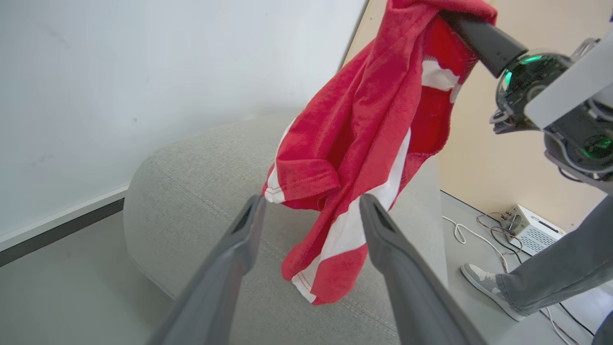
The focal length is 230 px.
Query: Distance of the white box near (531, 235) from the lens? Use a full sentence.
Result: The white box near (531, 235) has a depth from the camera of 142.8 centimeters.
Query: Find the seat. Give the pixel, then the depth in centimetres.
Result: (200, 191), 34.3 centimeters
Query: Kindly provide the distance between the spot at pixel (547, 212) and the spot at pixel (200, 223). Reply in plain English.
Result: Straight-line distance, the spot at pixel (547, 212) to the spot at pixel (200, 223): 211.0 centimeters.
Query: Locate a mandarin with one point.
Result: I can't find the mandarin in this picture.
